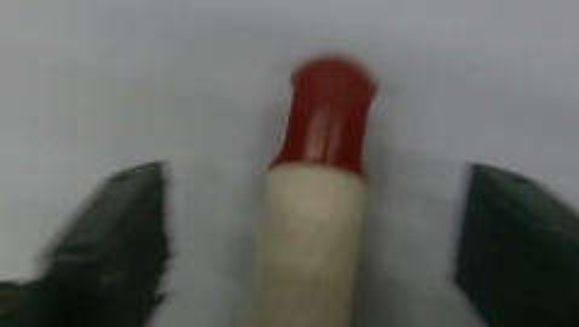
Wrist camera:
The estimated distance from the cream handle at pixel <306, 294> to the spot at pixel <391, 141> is 2.0 inches.
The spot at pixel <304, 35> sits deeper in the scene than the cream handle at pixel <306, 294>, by 1.7 inches.
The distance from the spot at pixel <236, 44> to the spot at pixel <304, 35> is 0.8 inches.
